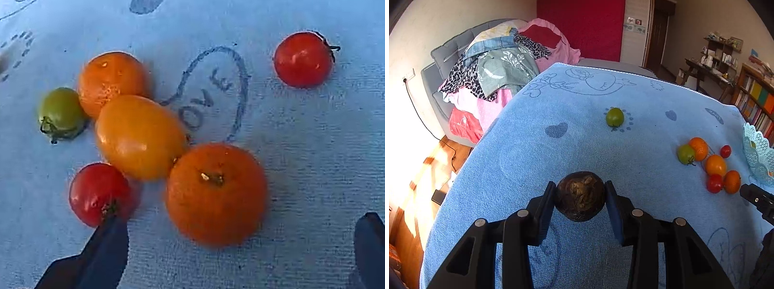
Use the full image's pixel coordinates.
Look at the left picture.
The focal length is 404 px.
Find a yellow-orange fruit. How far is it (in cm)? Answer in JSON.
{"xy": [141, 135], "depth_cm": 16.5}
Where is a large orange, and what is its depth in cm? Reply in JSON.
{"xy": [216, 194], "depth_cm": 13.6}
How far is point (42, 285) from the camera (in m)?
0.078
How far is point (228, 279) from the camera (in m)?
0.144
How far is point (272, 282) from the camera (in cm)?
13.9
